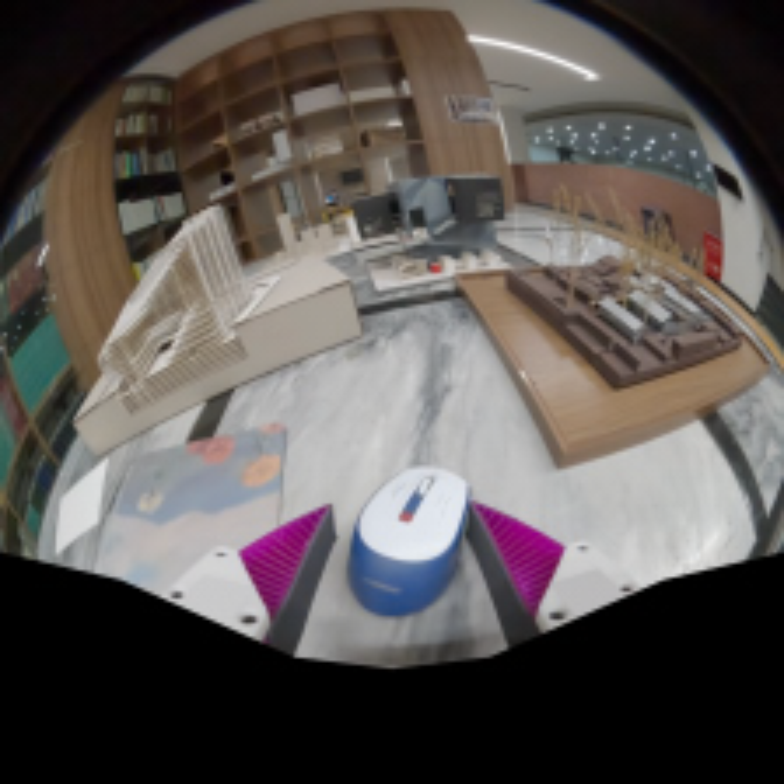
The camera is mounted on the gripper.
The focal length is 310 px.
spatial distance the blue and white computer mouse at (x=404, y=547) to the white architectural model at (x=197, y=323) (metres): 0.366
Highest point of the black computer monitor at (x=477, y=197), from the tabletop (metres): 0.200
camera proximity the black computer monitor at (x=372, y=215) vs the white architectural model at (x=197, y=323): white architectural model
